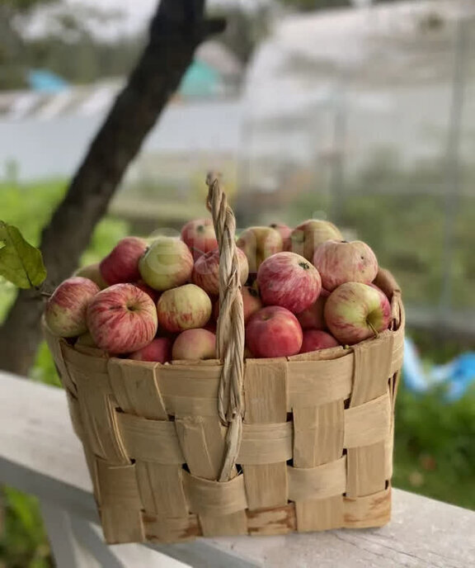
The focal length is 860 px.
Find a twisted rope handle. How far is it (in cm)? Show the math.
Location: (228, 326)
Edge pixels: (216, 175), (228, 477)
Apparent span = √((228 - 216)² + (477 - 175)²) = 302 px
Actual span ≈ 25.9 cm
Depth = focal length × actual span / apparent span = 860 × 25.9 / 302 = 73.8 cm
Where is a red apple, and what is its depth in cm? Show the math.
Location: (122, 319)
Edge pixels: (88, 327), (156, 310)
Apparent span = √((156 - 88)² + (327 - 310)²) = 70 px
Actual span ≈ 6.4 cm
Depth = focal length × actual span / apparent span = 860 × 6.4 / 70 = 78.6 cm
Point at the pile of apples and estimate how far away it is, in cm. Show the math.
Location: (185, 293)
Edge pixels: (47, 305), (378, 288)
Apparent span = √((378 - 47)² + (305 - 288)²) = 331 px
Actual span ≈ 31.8 cm
Depth = focal length × actual span / apparent span = 860 × 31.8 / 331 = 82.6 cm
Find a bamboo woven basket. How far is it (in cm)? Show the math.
Location: (237, 428)
Edge pixels: (79, 437), (393, 420)
Apparent span = √((393 - 79)² + (437 - 420)²) = 314 px
Actual span ≈ 29.0 cm
Depth = focal length × actual span / apparent span = 860 × 29.0 / 314 = 79.4 cm
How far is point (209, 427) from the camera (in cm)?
77.0
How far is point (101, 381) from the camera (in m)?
0.79
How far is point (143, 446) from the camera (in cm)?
79.9
